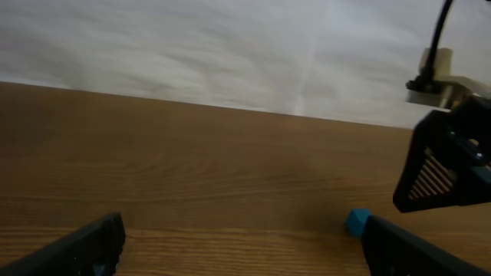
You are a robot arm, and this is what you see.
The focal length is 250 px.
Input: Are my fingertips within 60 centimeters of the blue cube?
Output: yes
